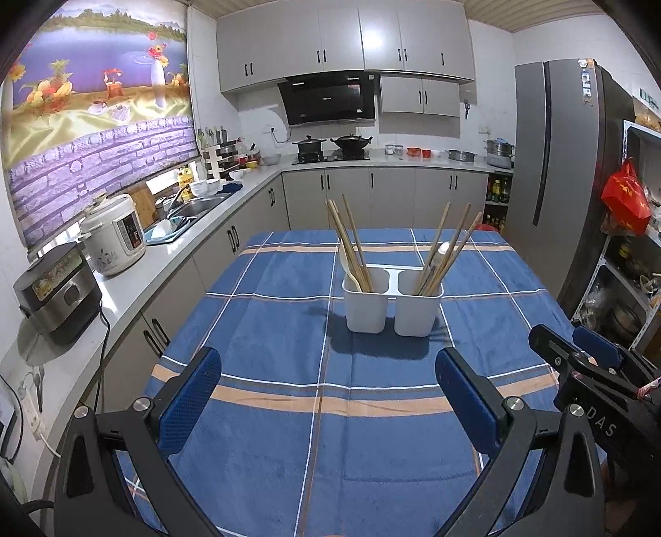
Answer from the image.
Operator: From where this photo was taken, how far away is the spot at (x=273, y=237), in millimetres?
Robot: 784 mm from the camera.
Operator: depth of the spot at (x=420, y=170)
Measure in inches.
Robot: Close to 80.8 in.
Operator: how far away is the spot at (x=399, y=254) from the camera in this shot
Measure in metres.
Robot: 0.643 m, roughly.
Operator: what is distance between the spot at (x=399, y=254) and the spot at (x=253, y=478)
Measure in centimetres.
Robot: Straight line: 58.3 cm.
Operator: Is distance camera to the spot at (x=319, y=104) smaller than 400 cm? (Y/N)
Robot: Y
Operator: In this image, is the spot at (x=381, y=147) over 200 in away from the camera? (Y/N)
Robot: N
